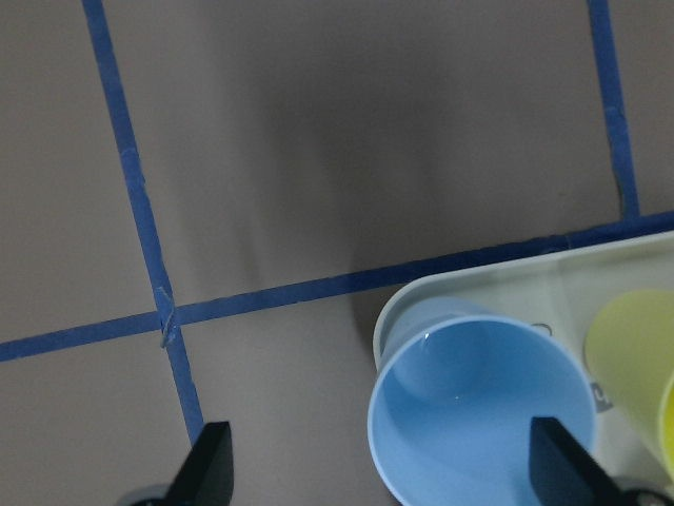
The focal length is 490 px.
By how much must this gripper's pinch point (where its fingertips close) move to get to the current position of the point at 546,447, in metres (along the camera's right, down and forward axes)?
(0.044, -0.005, -0.027)

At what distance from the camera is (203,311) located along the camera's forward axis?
251mm

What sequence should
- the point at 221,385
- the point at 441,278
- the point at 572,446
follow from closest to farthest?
1. the point at 572,446
2. the point at 441,278
3. the point at 221,385

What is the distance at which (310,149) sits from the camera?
0.24 metres

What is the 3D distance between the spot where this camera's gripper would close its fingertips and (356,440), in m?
0.10

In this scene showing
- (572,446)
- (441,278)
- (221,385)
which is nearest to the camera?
(572,446)

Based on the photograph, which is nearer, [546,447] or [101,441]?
[546,447]

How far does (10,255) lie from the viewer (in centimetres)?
25.2

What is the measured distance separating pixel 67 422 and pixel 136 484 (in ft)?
0.16

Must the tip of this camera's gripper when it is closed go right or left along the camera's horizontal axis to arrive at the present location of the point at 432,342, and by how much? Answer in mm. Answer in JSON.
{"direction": "right", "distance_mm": 33}

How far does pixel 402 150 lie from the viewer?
0.782 feet

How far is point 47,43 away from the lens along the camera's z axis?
239 millimetres

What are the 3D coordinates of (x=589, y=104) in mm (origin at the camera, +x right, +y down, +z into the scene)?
(119, -72, 233)

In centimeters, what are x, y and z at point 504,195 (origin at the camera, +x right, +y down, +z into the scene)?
(8.1, -2.9, 23.9)

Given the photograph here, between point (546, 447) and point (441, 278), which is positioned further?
point (441, 278)

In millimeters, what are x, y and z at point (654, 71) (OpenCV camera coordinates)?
(149, -87, 230)

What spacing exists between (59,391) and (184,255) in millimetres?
101

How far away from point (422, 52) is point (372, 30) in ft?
0.09

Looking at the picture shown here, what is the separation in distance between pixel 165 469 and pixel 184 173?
6.19 inches

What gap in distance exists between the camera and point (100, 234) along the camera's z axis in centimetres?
24.9

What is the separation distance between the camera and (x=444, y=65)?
9.19 inches

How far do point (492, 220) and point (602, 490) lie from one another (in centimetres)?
14.9

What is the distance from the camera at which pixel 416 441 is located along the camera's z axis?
0.20 m

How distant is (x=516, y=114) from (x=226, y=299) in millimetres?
170

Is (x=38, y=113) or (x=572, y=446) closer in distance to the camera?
(x=572, y=446)

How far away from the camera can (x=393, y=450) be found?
185 millimetres

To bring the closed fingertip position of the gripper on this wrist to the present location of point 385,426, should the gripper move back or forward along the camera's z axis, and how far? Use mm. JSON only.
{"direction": "forward", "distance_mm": 31}
